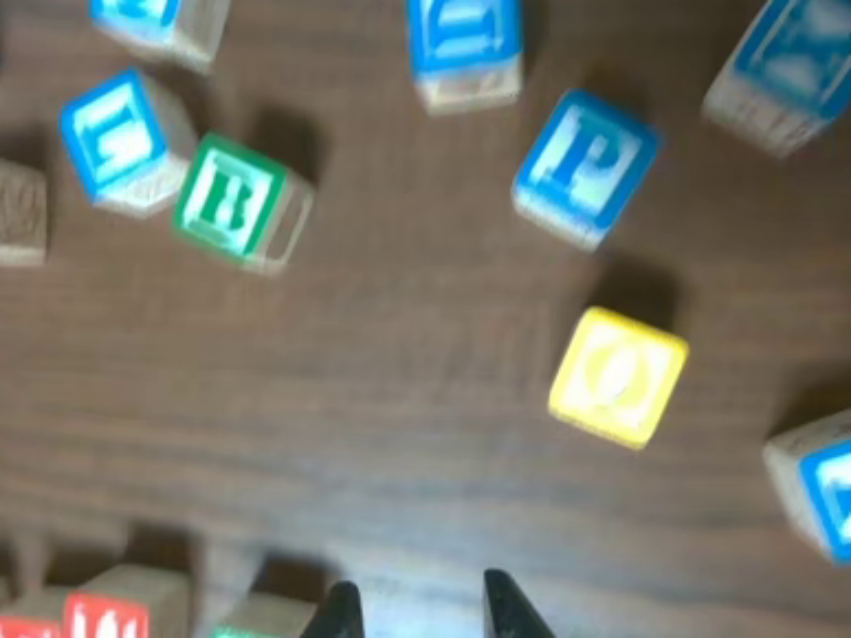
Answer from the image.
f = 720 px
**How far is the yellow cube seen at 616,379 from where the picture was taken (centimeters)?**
19.8 cm

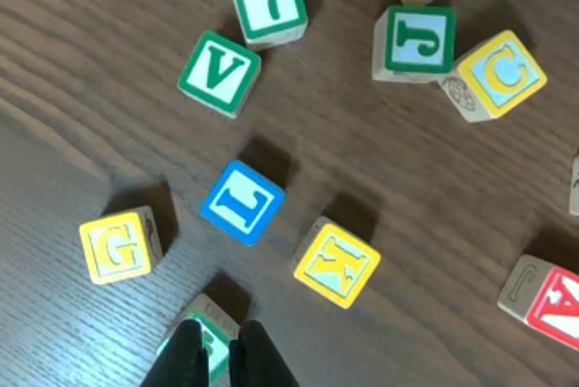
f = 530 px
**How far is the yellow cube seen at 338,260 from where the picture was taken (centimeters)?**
24.4 cm

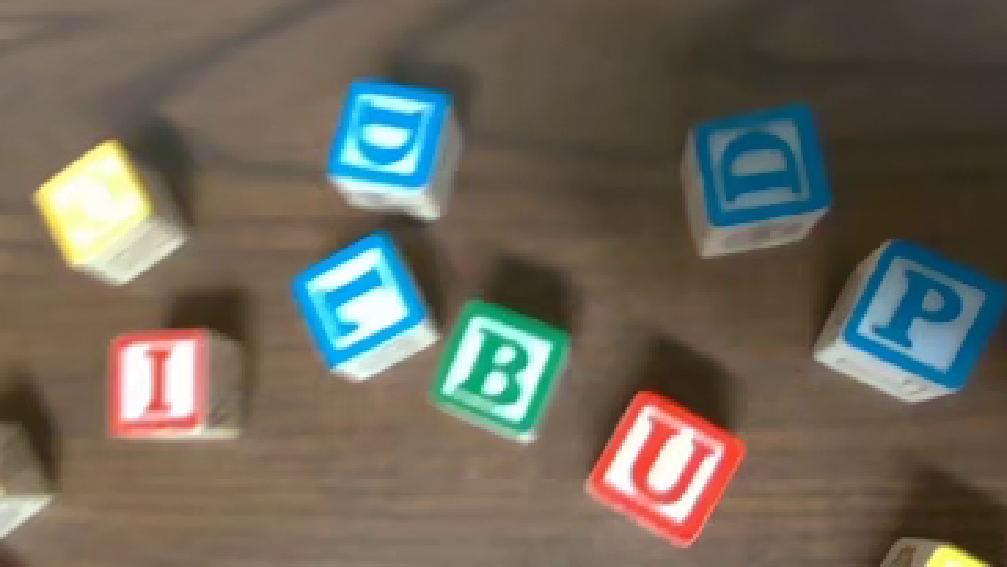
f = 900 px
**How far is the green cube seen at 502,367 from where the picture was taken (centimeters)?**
24.1 cm

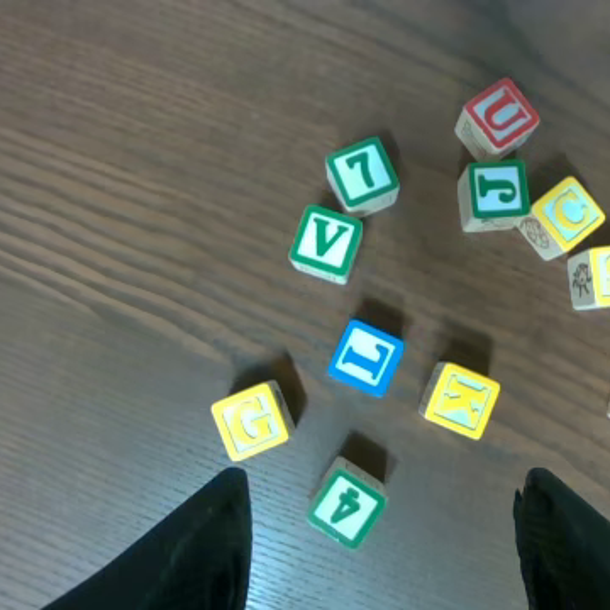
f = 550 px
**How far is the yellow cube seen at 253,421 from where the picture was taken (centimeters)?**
26.6 cm

